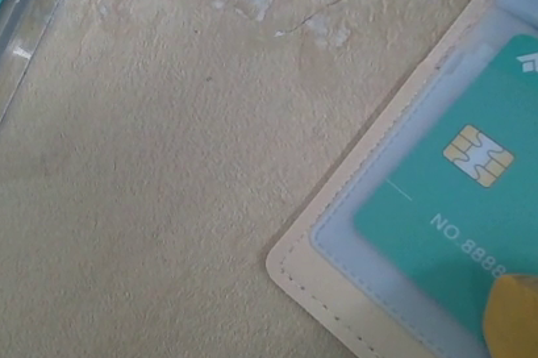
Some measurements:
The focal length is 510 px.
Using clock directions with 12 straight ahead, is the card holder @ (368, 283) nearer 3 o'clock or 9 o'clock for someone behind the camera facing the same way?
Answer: 3 o'clock
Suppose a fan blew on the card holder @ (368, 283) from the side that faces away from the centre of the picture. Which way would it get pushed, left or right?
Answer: left
